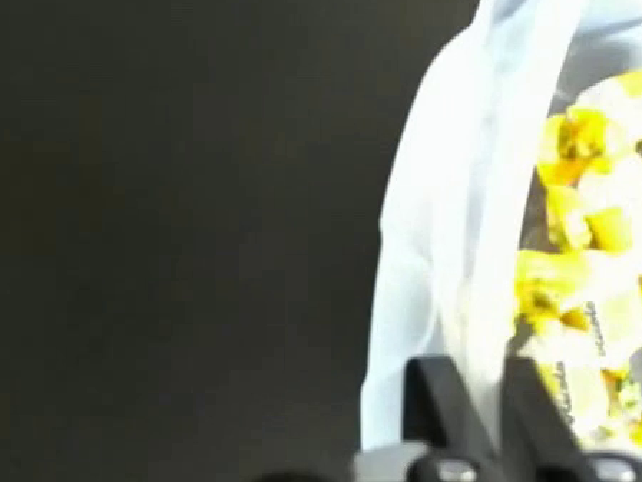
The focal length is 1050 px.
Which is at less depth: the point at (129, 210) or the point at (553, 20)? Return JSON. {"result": "point at (553, 20)"}
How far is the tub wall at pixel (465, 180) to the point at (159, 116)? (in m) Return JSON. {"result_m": 0.114}
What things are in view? A pale, translucent-looking container, yellow and white items with some dark lettering inside it, dark gripper fingers and a dark surface.
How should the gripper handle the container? Grip its rim gently and keep it level so nothing inside spills out.
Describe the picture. A gripper is at the rim of a pale container holding yellow and white items, with a plain dark surface filling the left side.
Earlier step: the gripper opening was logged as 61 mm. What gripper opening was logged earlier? 61 mm
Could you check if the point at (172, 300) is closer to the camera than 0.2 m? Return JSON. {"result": false}
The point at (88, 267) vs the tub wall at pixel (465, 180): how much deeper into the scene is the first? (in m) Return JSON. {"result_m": 0.089}
